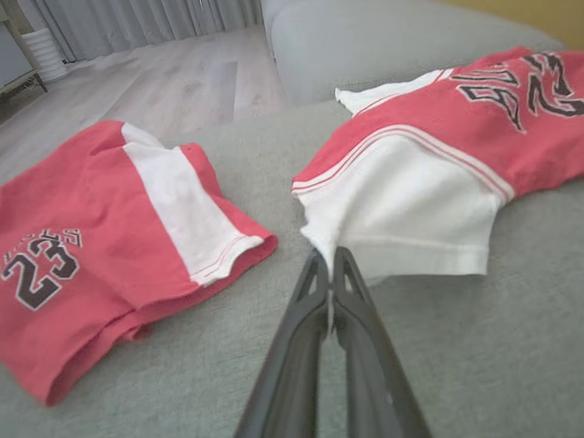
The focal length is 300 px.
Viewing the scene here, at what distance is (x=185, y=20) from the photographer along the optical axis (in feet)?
10.09

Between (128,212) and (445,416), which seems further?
(128,212)

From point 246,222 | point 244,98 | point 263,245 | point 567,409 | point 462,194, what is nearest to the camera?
point 567,409

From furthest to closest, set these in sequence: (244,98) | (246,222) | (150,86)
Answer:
(150,86) > (244,98) > (246,222)

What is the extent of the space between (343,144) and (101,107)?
6.701 ft

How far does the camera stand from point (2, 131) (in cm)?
184.5

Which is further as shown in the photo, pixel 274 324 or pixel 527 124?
pixel 527 124

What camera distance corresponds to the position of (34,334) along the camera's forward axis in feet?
0.52

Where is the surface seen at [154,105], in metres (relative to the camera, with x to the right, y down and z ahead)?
(-0.723, -0.603, 1.690)

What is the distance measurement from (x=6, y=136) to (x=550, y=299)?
239.8 centimetres

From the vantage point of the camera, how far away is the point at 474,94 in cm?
20.9

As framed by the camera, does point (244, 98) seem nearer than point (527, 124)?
No

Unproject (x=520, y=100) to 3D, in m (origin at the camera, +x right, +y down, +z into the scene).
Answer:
(0.186, -0.098, 0.222)

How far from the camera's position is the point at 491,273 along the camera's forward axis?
0.15 metres

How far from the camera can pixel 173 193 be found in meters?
0.21

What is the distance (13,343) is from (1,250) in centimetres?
7.4

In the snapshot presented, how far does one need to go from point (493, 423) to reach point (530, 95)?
10.26 inches

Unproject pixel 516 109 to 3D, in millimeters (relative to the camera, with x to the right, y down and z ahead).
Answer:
(176, -87, 215)

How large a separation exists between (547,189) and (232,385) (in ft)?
0.75

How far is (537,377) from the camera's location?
0.366 feet

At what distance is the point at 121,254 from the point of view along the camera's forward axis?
18.5cm

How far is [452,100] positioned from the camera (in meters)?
0.21

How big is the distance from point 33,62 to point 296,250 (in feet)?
9.87
